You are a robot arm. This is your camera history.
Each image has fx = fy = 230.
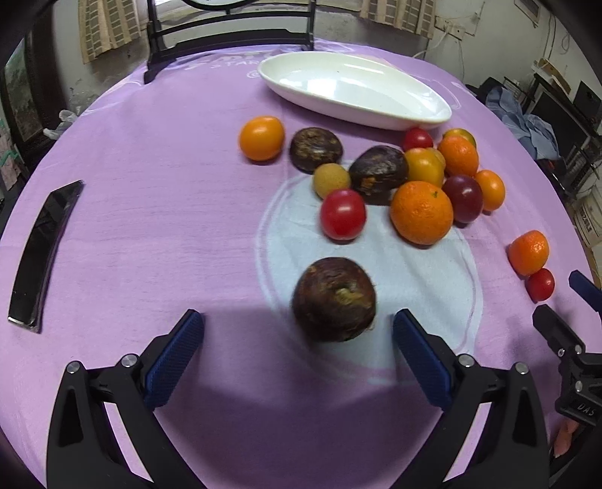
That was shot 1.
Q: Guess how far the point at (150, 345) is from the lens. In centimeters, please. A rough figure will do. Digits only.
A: 7
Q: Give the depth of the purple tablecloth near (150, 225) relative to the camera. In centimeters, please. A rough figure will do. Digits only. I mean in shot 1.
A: 14
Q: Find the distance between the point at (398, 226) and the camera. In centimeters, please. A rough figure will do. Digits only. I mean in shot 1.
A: 14
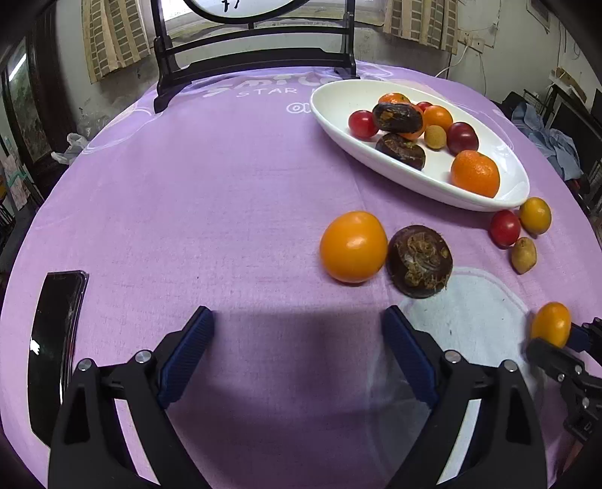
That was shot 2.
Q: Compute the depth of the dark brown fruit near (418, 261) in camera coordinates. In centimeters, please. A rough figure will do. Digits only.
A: 11
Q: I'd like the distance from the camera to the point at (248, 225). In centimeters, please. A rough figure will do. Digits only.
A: 15
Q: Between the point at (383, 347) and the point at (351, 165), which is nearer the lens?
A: point at (383, 347)
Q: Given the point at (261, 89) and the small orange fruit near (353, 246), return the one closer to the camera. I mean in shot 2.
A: small orange fruit near (353, 246)
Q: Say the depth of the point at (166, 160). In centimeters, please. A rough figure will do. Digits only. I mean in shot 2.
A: 19
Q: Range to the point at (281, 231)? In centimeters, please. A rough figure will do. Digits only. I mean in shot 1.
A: 14
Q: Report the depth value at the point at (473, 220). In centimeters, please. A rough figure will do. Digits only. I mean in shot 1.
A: 14
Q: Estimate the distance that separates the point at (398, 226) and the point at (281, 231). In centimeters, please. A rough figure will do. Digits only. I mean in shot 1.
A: 7
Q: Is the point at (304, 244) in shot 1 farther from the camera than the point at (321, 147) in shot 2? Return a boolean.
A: False
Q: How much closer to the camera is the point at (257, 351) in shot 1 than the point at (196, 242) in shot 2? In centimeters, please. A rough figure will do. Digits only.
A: 4
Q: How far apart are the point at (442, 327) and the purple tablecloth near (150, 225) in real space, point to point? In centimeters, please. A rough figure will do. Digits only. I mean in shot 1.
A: 20
